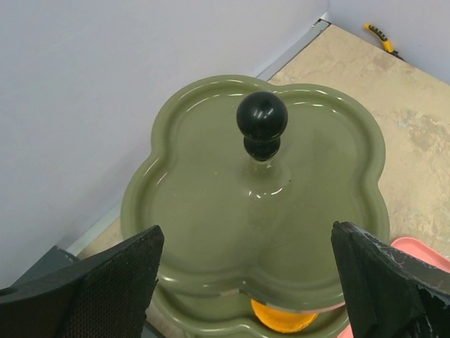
1. Could you estimate how far the shiny black knob at <261, 110> is from the camera? Spell it out.
Seventeen centimetres.
